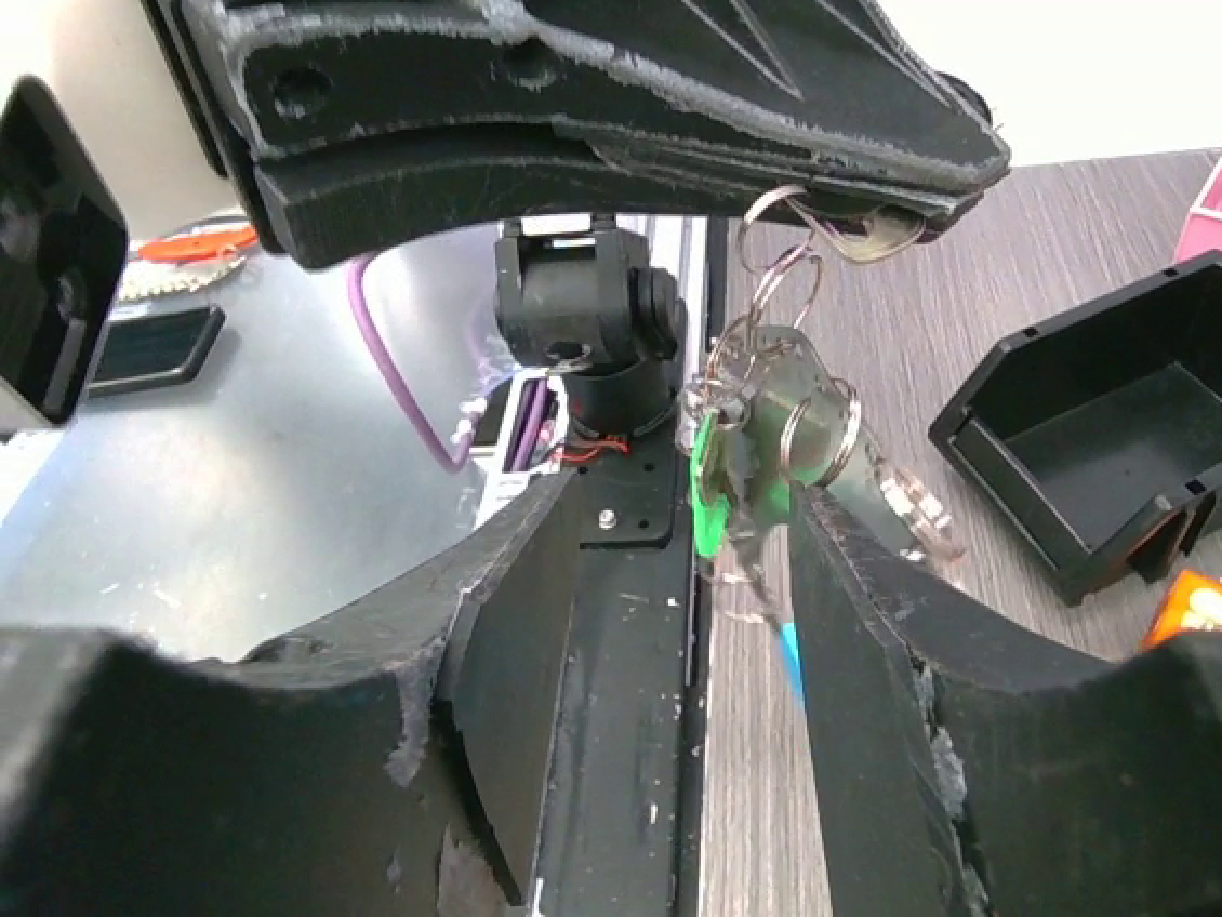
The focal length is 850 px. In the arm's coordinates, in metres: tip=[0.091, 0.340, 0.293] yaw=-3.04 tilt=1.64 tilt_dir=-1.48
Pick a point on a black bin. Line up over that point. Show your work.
Black bin: at (1184, 403)
Spot straight below the gripper: (775, 905)
Offset right in the image ≈ 0.249 m
Offset up in the image ≈ 0.242 m
Image right, in the arm's axes = (cos(yaw), sin(yaw)) = (cos(-3.04), sin(-3.04)) = (-0.995, -0.101)
Image up, in the arm's axes = (-sin(yaw), cos(yaw)) = (0.101, -0.995)
Move = offset right * image right + offset up * image up = 0.249 * (-0.995, -0.101) + 0.242 * (0.101, -0.995) = (-0.223, -0.266) m
New position = tip + move = (0.091, 0.340) + (-0.223, -0.266) = (-0.132, 0.074) m
Distance to move = sqrt((-0.223)^2 + (-0.266)^2) = 0.347 m
Lined up already (within 0.02 m)? 0.347 >= 0.02, so no
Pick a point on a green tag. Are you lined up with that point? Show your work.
Green tag: at (708, 511)
Spot straight below the gripper: (775, 905)
Offset right in the image ≈ 0.002 m
Offset up in the image ≈ 0.015 m
Image right, in the arm's axes = (cos(yaw), sin(yaw)) = (cos(-3.04), sin(-3.04)) = (-0.995, -0.101)
Image up, in the arm's axes = (-sin(yaw), cos(yaw)) = (0.101, -0.995)
Move = offset right * image right + offset up * image up = 0.002 * (-0.995, -0.101) + 0.015 * (0.101, -0.995) = (0.000, -0.015) m
New position = tip + move = (0.091, 0.340) + (0.000, -0.015) = (0.091, 0.325) m
Distance to move = sqrt(0.000^2 + (-0.015)^2) = 0.015 m
Lined up (within 0.02 m)? 0.015 < 0.02, so yes
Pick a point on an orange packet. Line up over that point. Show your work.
Orange packet: at (1199, 604)
Spot straight below the gripper: (775, 905)
Offset right in the image ≈ 0.200 m
Offset up in the image ≈ 0.106 m
Image right, in the arm's axes = (cos(yaw), sin(yaw)) = (cos(-3.04), sin(-3.04)) = (-0.995, -0.101)
Image up, in the arm's axes = (-sin(yaw), cos(yaw)) = (0.101, -0.995)
Move = offset right * image right + offset up * image up = 0.200 * (-0.995, -0.101) + 0.106 * (0.101, -0.995) = (-0.188, -0.126) m
New position = tip + move = (0.091, 0.340) + (-0.188, -0.126) = (-0.097, 0.214) m
Distance to move = sqrt((-0.188)^2 + (-0.126)^2) = 0.226 m
Lined up already (within 0.02 m)? 0.226 >= 0.02, so no
